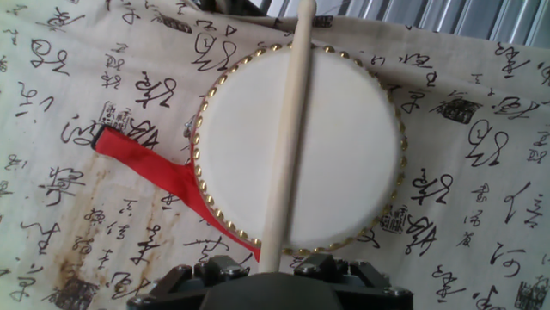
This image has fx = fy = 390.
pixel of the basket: Not found.
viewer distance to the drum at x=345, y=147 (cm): 29
